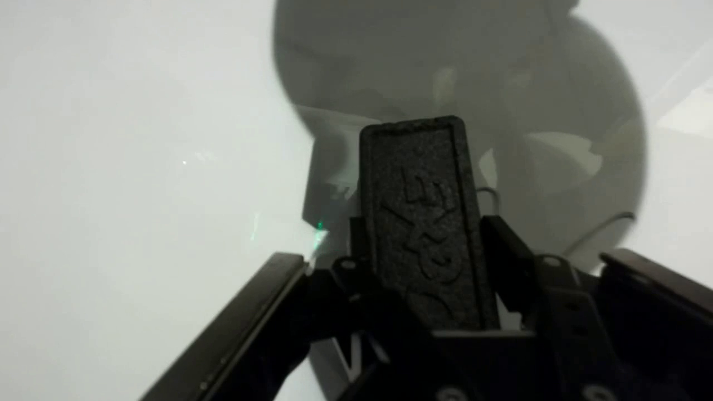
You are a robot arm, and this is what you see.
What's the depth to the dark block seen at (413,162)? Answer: 17.5 cm
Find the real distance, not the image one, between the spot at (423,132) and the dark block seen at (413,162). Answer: 1.7 cm
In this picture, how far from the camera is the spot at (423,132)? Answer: 18.2 cm
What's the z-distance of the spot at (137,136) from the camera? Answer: 22.6 cm
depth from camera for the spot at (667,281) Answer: 11.4 cm
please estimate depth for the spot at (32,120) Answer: 22.8 cm
